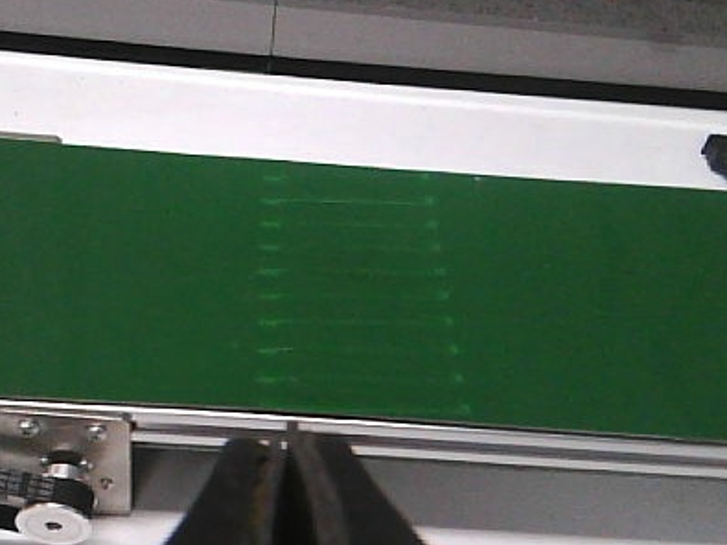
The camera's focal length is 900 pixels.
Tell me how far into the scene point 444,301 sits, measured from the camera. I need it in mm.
381 millimetres
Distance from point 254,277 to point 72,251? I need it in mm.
77 millimetres
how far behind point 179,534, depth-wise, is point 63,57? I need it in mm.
495 millimetres
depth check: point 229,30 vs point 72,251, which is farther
Point 229,30
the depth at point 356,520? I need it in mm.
91 millimetres
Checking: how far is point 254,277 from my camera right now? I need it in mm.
375 millimetres
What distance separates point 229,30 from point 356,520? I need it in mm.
535 millimetres
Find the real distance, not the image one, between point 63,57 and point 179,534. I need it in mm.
552 millimetres
